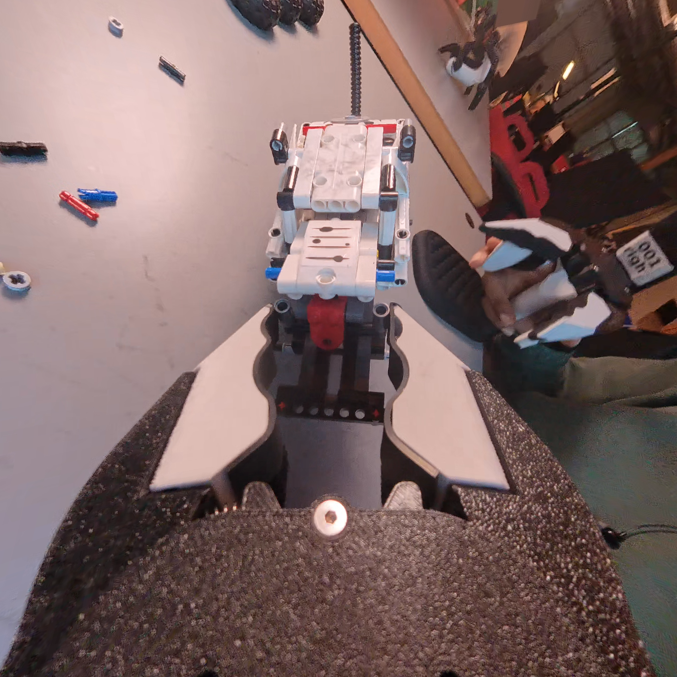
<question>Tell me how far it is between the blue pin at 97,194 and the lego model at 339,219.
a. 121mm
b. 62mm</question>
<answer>a. 121mm</answer>
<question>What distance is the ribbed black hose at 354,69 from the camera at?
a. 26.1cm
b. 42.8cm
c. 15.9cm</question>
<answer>c. 15.9cm</answer>
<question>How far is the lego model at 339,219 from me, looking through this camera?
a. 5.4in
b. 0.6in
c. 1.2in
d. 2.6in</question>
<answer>a. 5.4in</answer>
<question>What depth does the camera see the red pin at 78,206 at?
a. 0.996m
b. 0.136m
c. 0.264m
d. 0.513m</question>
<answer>b. 0.136m</answer>
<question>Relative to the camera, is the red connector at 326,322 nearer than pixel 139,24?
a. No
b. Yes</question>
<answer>b. Yes</answer>
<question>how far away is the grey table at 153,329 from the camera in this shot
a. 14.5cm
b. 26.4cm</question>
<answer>a. 14.5cm</answer>
